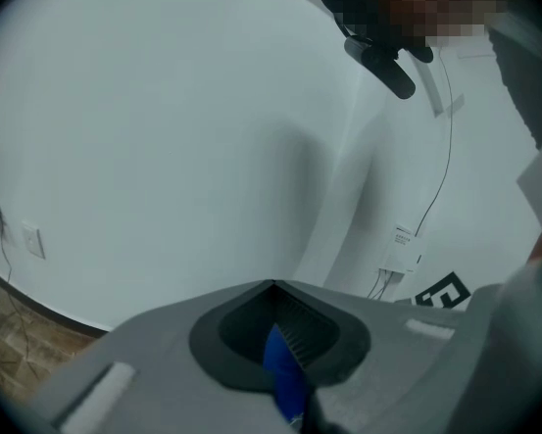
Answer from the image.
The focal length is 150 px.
By my estimate, pixel column 166, row 123 is 0.230 m from the camera.
Comparing pixel column 150, row 100 with pixel column 383, row 225, the nearer to the camera is pixel column 150, row 100.
Relative to the camera, pixel column 166, row 296 sits at a depth of 0.334 m.
Of pixel column 309, row 255 and pixel column 175, row 257, the more remote from the camera is pixel column 309, row 255.
The distance from pixel column 166, row 296 to pixel column 309, row 255 is 0.439 m.
The actual distance between pixel column 150, row 100 and pixel column 166, row 123 is close to 0.065 m.
